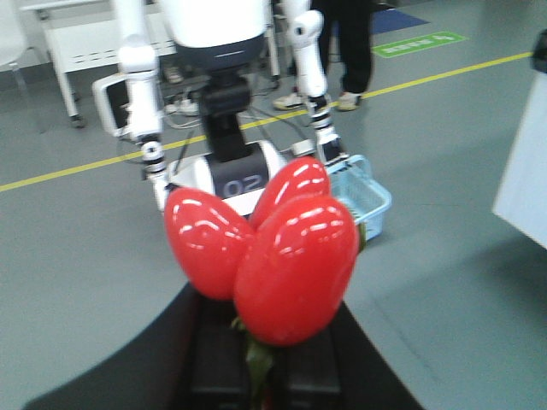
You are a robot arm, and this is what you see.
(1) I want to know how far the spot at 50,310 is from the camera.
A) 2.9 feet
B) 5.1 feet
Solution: B
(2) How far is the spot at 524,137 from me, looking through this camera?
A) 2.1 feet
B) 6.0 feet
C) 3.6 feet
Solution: C
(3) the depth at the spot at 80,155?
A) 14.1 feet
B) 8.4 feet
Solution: B
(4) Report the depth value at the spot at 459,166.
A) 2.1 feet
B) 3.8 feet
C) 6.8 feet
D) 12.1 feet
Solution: C
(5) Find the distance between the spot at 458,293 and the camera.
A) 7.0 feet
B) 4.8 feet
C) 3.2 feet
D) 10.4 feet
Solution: B
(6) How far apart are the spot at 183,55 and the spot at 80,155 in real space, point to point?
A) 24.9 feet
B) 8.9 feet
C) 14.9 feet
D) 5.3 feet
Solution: D
